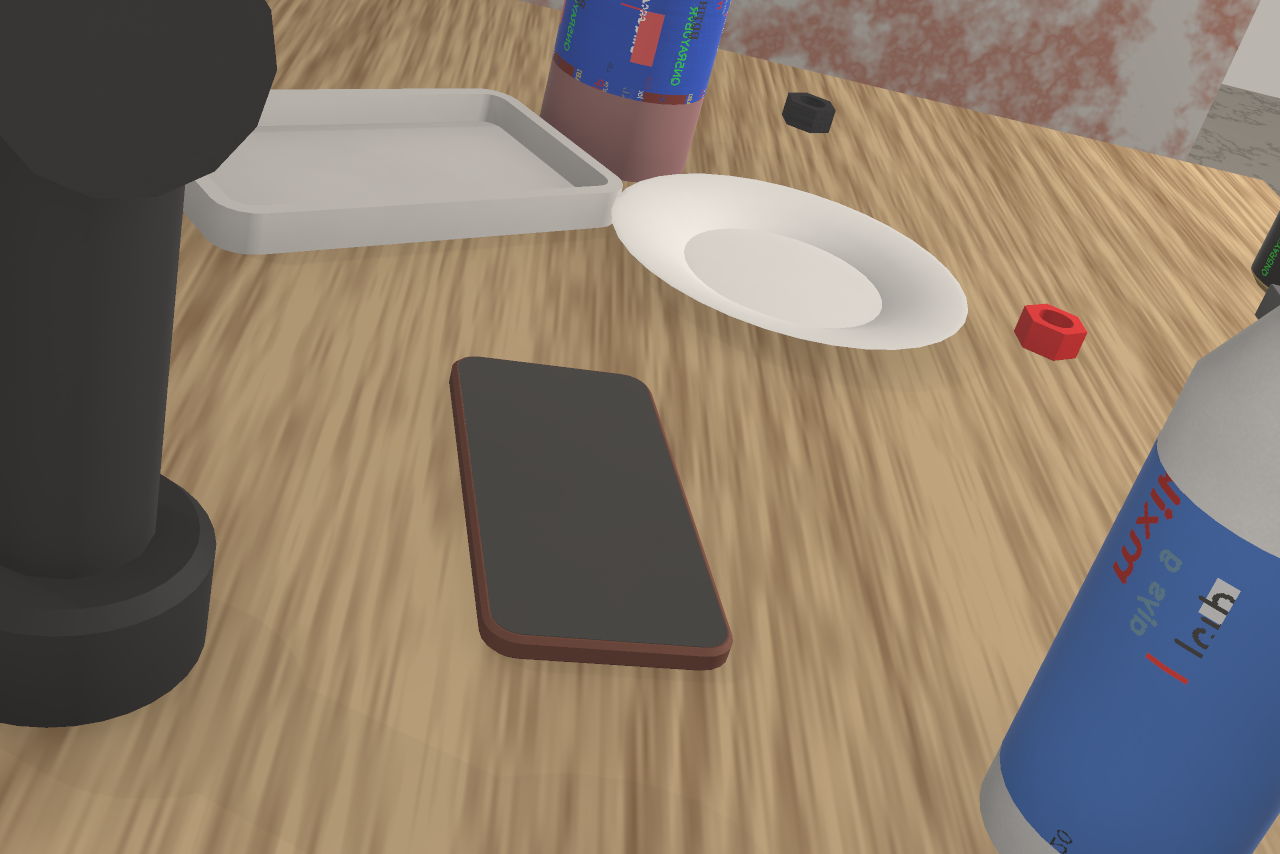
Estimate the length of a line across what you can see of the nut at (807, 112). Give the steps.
Actual span: about 2.8 cm
Edge pixels: (784, 105), (832, 120)
Span in pixels = sqrt((832 - 784)^2 + (120 - 105)^2) = 50 px
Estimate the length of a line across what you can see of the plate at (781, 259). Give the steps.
Actual span: about 15.8 cm
Edge pixels: (614, 203), (964, 320)
Span in pixels = sqrt((964 - 614)^2 + (320 - 203)^2) = 369 px
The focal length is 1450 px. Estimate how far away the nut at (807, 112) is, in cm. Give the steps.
Distance from the camera = focal length * actual span / span in pixels = 1450 * 2.8 / 50 = 81.2 cm
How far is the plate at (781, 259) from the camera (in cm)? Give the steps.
Distance from the camera = focal length * actual span / span in pixels = 1450 * 15.8 / 369 = 62.1 cm
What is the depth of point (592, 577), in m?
0.410
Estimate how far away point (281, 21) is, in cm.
76.2
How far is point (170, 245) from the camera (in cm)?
29.4
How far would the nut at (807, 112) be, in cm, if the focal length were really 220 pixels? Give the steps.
Distance from the camera = focal length * actual span / span in pixels = 220 * 2.8 / 50 = 12.3 cm
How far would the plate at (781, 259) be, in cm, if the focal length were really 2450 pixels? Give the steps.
Distance from the camera = focal length * actual span / span in pixels = 2450 * 15.8 / 369 = 104.9 cm
